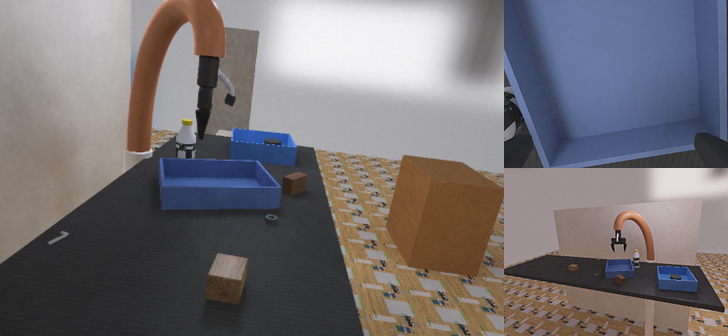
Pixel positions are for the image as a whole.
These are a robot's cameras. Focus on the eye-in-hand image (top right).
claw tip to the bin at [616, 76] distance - 15.1 cm
